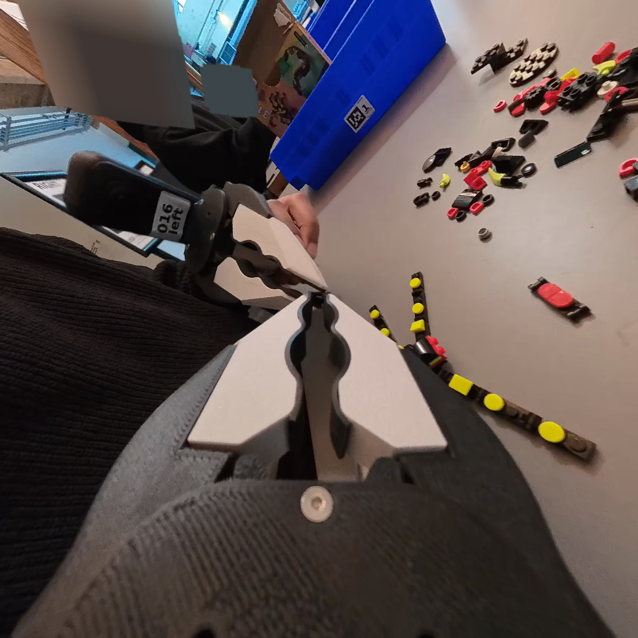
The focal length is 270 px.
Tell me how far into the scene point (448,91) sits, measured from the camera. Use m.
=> 0.306 m
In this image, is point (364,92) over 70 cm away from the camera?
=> nope
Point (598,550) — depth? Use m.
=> 0.096 m
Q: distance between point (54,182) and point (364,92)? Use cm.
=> 83.7 cm
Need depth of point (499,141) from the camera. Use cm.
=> 20.8 cm
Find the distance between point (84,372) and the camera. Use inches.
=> 8.3 in
